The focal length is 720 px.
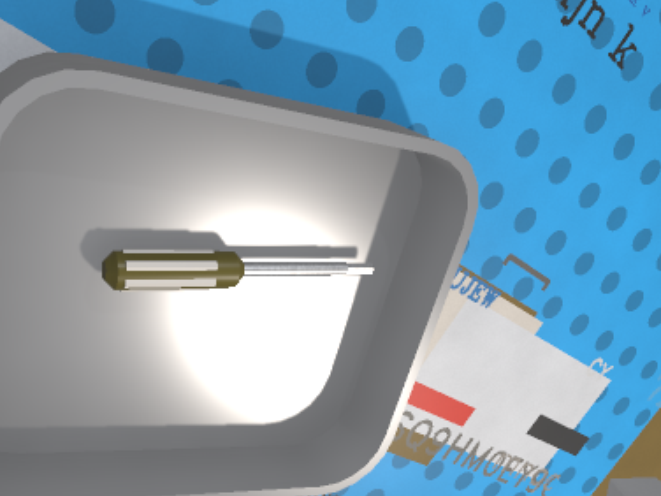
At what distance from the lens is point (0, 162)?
0.581ft

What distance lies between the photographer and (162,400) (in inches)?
8.94

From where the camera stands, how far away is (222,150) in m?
0.205

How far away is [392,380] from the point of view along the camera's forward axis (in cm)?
24.7

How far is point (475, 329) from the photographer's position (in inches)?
11.34

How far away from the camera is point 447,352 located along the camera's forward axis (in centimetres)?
28.6

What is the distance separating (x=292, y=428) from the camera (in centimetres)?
25.8
